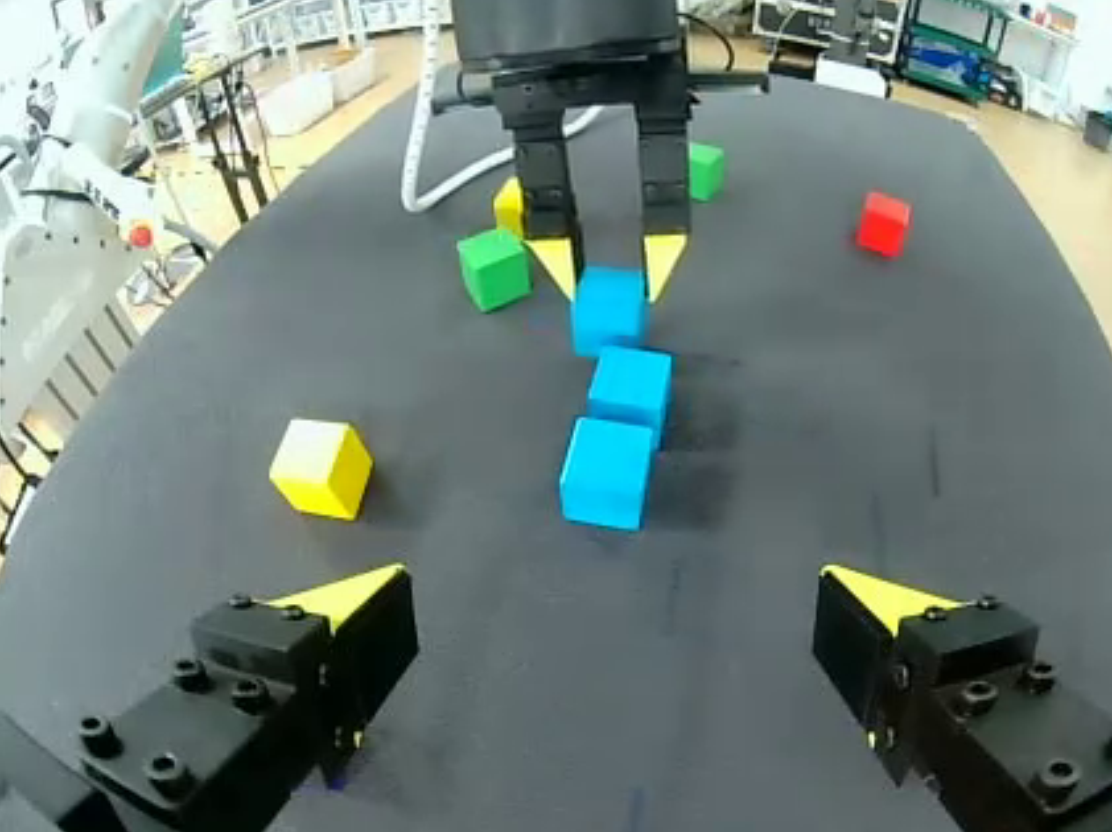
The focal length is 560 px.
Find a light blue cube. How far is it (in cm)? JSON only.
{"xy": [608, 463], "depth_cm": 20.0}
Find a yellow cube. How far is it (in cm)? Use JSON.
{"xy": [320, 466], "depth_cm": 19.1}
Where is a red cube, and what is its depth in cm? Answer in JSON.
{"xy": [886, 220], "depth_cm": 32.9}
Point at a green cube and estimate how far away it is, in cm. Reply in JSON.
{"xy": [492, 254], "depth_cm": 28.3}
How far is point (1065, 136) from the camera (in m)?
2.95
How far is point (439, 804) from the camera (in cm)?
13.8
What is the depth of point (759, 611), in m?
0.19
